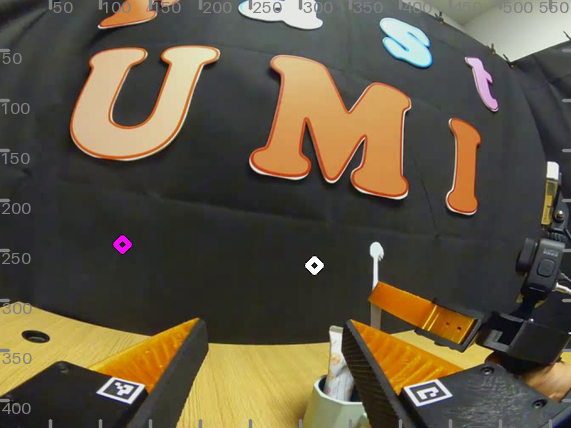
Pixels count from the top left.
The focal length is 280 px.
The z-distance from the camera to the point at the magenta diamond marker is 42.2 centimeters.
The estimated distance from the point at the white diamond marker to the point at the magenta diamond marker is 36.6 centimeters.
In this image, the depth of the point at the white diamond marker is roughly 51.8 centimeters.
